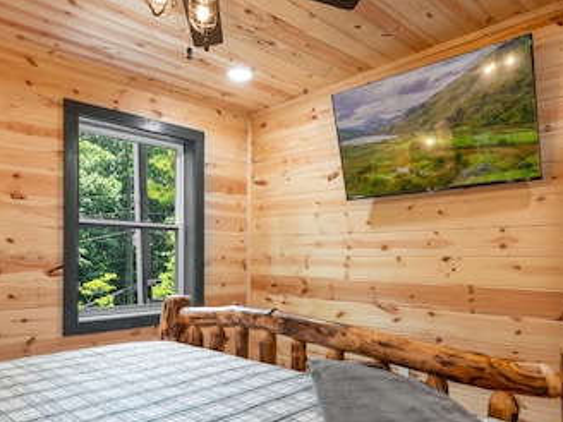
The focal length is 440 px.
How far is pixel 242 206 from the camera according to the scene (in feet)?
12.1

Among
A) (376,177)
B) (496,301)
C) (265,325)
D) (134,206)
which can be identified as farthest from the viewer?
(134,206)

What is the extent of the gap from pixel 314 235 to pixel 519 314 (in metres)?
1.48

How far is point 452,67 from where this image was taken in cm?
236

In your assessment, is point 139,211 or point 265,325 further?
point 139,211

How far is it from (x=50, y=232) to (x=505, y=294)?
103 inches

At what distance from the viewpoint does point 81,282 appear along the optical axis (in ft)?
9.66

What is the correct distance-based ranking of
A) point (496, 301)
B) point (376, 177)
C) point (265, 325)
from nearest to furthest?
point (265, 325), point (496, 301), point (376, 177)

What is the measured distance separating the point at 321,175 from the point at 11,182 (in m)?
1.93

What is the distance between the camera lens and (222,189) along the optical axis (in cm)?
357

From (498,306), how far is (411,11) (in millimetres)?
1572

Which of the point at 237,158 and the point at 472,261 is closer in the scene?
the point at 472,261

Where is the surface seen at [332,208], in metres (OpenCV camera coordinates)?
(0.37, 0.00, 3.14)

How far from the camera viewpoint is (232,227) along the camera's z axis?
11.9ft

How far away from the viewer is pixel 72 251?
273 centimetres

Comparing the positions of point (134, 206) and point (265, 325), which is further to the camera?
point (134, 206)

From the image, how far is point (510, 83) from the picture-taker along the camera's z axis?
2.17 meters

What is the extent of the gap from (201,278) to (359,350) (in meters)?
2.04

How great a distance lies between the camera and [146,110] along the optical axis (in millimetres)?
3152

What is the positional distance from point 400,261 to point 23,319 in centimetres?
225

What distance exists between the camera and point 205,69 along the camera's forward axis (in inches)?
116

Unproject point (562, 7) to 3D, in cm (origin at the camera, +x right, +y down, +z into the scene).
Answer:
(136, -96, 218)

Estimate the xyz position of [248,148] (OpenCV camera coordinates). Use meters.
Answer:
(-0.27, -0.50, 3.76)
